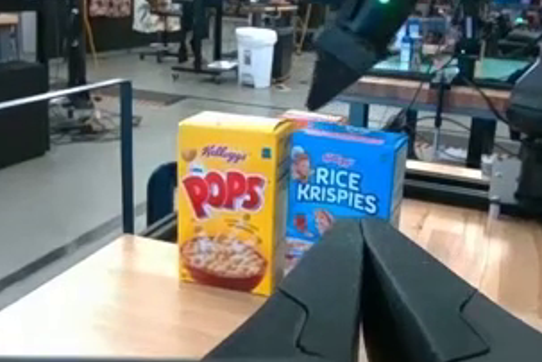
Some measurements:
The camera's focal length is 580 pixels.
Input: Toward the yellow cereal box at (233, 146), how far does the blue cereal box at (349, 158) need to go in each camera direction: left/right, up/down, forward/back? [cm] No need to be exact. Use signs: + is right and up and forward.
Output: [-8, +1, +1]
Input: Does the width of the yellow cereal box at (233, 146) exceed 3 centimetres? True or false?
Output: True
